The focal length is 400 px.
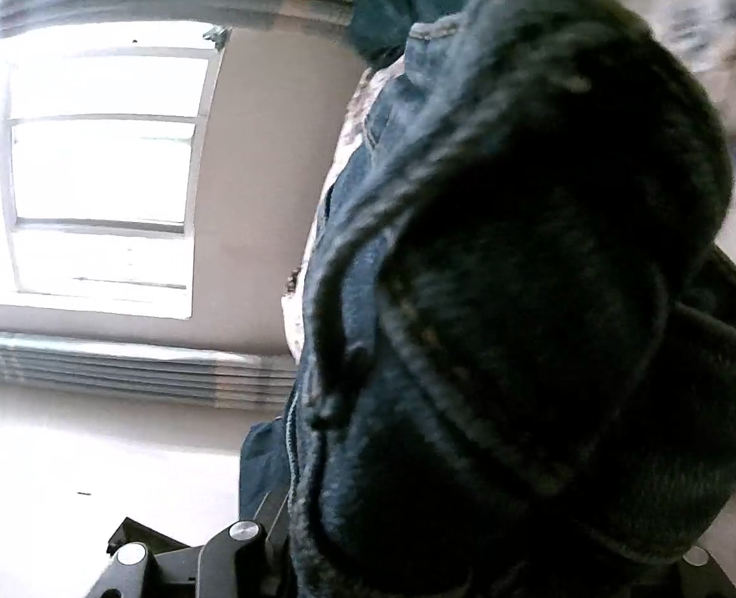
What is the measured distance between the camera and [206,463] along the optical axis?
1883 millimetres

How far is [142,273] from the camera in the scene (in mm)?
1779

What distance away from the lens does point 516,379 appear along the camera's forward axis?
0.048 m

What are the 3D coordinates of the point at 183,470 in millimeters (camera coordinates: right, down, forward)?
(-1015, 869, 1801)

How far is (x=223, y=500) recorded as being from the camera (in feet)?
5.758

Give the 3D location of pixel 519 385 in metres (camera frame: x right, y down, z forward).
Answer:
(0.020, 0.011, 0.048)

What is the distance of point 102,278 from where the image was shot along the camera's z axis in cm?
171.2

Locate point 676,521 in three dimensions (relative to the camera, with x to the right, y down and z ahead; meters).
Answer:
(0.051, 0.036, 0.042)

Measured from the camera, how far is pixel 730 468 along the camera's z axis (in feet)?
0.137

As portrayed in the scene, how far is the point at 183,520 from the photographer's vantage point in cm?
158.7

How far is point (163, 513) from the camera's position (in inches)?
61.82

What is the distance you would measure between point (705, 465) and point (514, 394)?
0.040 m

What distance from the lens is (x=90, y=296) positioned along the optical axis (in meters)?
1.734
